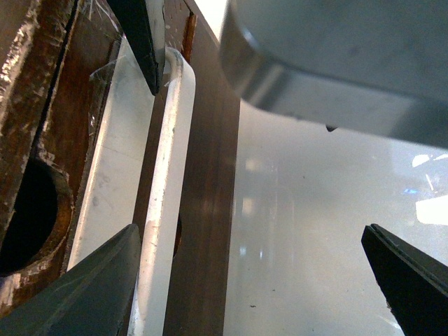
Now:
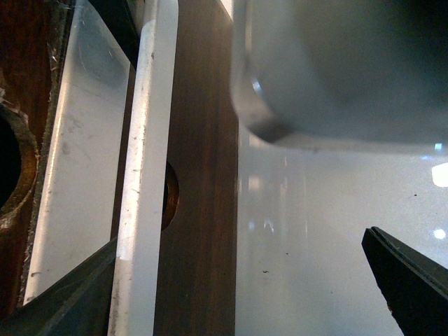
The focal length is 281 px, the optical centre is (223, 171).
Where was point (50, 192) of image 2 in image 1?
[80, 238]
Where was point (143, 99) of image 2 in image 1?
[163, 167]
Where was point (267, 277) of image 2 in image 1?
[254, 311]
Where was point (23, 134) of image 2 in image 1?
[62, 188]
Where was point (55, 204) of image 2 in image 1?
[83, 249]
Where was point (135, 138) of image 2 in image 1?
[155, 199]
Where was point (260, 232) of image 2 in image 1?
[251, 268]
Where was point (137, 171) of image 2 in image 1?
[156, 227]
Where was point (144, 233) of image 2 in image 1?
[157, 279]
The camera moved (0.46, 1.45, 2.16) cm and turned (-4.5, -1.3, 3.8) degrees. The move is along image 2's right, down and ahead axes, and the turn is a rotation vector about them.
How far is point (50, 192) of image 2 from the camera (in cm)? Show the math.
In image 1: (80, 238)
Lens distortion: small
Corrected for the turn = (80, 238) rotated by (4.5, 1.3, -3.8) degrees = (94, 223)
Parallax in x = 94 − 50 = 44 px
Pixels from centre = 94 − 223 = -129 px
Depth = (focal length × move right − pixels from centre × move ahead) / parallax = (281 × 0.46 − (-129) × 2.16) / 44 = (129.26 − (-278.64)) / 44 = 407.9 / 44 = 9.3 cm
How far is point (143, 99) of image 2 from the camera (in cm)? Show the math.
In image 1: (163, 167)
Lens distortion: small
Corrected for the turn = (163, 167) rotated by (4.5, 1.3, -3.8) degrees = (169, 149)
Parallax in y = 149 − 99 = 50 px
Pixels from centre = 149 − 171 = -22 px
Depth = (focal length × move down − pixels from centre × move ahead) / parallax = (281 × 1.45 − (-22) × 2.16) / 50 = (407.45 − (-47.52)) / 50 = 454.97 / 50 = 9.1 cm
